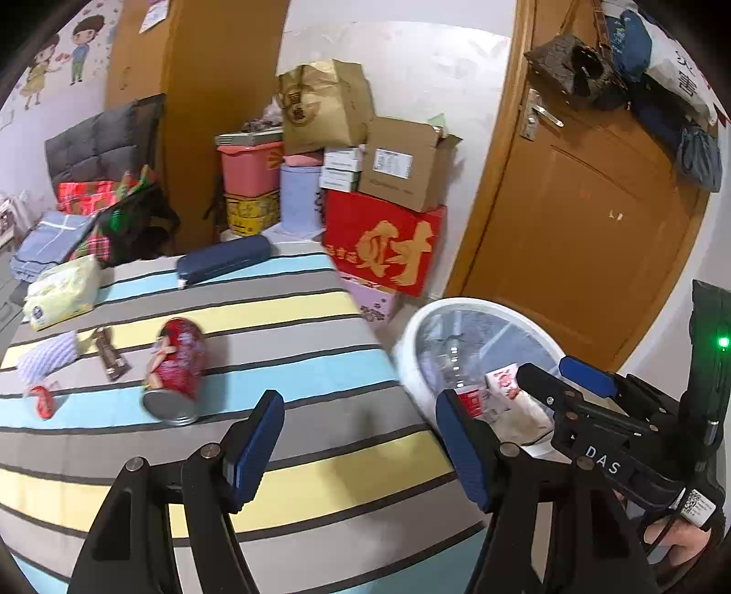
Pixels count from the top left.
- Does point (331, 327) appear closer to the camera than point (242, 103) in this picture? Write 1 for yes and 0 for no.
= 1
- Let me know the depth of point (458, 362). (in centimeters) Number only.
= 39.4
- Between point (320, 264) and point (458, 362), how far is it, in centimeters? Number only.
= 24.7
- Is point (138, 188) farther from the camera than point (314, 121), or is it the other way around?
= point (314, 121)
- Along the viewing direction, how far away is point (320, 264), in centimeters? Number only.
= 40.0
